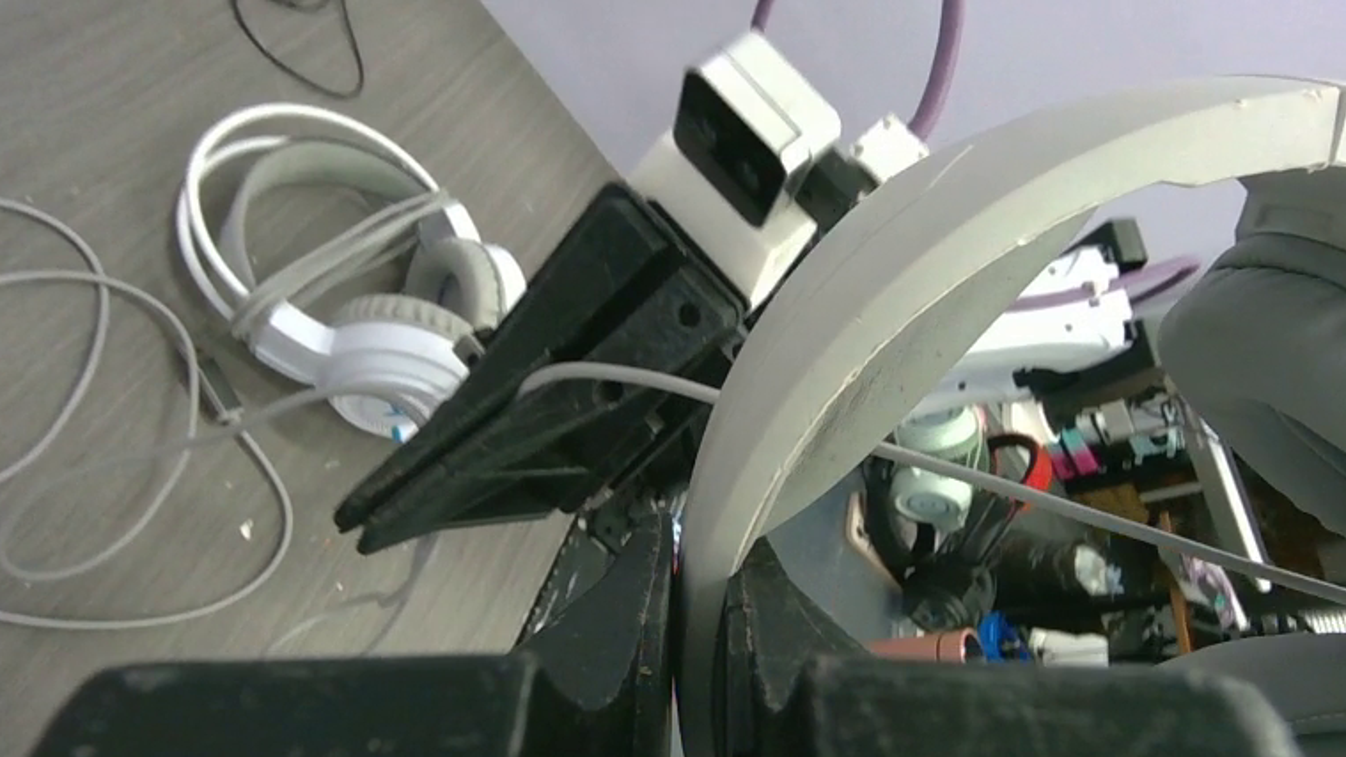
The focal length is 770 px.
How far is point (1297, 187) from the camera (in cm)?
11.5
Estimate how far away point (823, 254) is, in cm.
11.2
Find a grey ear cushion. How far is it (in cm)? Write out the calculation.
Pixel: (396, 309)
Endpoints: (345, 306), (468, 324)
Size in the image = sqrt((468 - 345)^2 + (324 - 306)^2) = 124 px
True size: about 7.0 cm
Depth = focal length * true size / size in the image = 770 * 7.0 / 124 = 43.5 cm
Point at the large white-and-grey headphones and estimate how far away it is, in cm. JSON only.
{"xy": [1311, 355], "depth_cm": 12.2}
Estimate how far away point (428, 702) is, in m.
0.032
